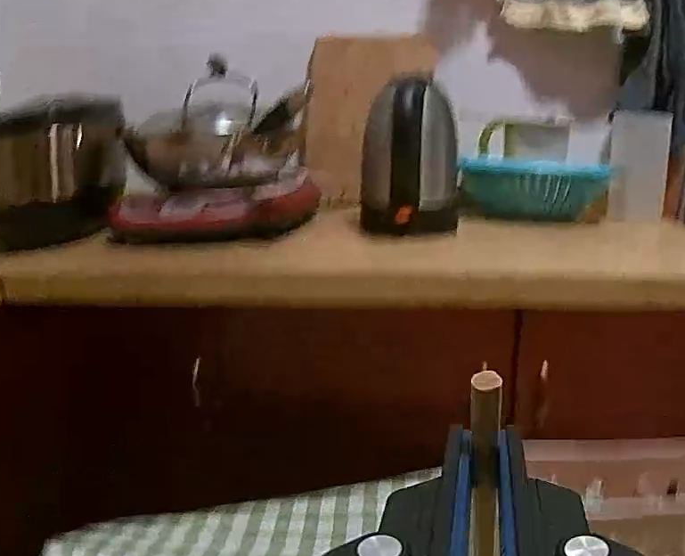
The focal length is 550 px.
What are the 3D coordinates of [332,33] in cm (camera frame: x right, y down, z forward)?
(-4.3, -51.4, 108.9)

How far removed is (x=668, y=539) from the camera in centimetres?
25.6

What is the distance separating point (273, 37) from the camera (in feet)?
3.627

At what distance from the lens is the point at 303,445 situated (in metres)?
0.694

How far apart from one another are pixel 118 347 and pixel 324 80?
677mm

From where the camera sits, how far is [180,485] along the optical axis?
73.7cm

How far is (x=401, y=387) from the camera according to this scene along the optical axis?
25.85 inches

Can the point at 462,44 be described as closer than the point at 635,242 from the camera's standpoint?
No

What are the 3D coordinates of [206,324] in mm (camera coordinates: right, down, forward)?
(-171, 55, 666)

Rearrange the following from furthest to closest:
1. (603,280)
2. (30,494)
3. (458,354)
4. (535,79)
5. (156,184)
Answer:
(535,79), (156,184), (30,494), (458,354), (603,280)

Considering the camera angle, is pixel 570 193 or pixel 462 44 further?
pixel 462 44

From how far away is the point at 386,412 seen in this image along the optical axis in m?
0.668

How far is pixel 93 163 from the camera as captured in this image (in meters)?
0.850

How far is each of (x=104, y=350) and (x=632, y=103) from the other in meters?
1.043

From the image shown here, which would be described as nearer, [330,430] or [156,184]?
[330,430]

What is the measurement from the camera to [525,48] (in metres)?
1.044

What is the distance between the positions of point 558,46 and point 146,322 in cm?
95.3

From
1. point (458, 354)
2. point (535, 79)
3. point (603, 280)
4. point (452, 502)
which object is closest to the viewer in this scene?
point (452, 502)

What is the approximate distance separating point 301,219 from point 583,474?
0.640m

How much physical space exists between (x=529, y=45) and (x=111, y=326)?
3.116ft

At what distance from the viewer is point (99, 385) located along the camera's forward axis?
0.712m

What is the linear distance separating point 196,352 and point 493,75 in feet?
2.668

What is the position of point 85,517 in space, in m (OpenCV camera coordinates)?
(-0.454, 0.376, 0.785)
